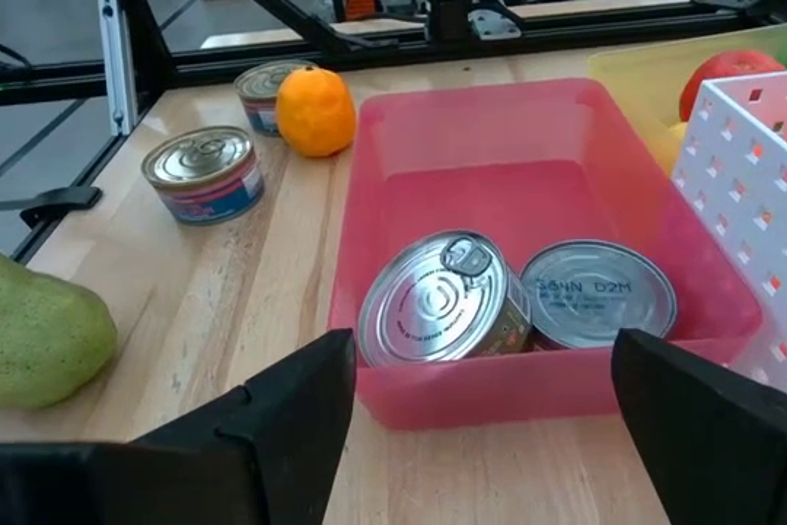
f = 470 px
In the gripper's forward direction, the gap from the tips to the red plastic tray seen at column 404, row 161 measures 31.1 centimeters.
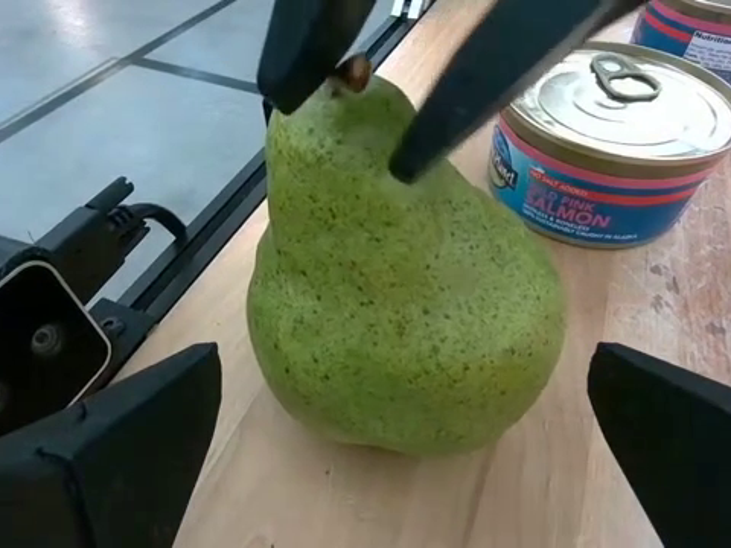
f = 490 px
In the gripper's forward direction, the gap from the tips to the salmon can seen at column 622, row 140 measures 7.3 centimeters.
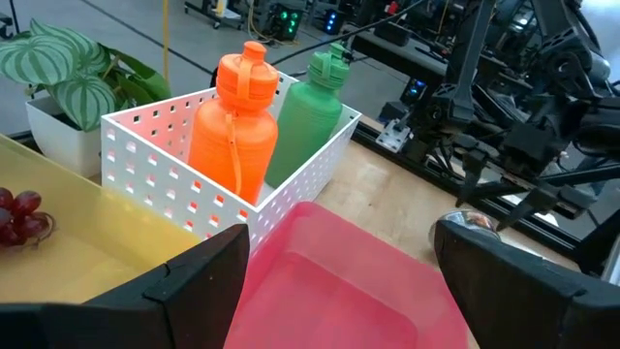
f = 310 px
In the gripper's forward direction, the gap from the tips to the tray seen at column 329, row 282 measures 18.0 centimeters.
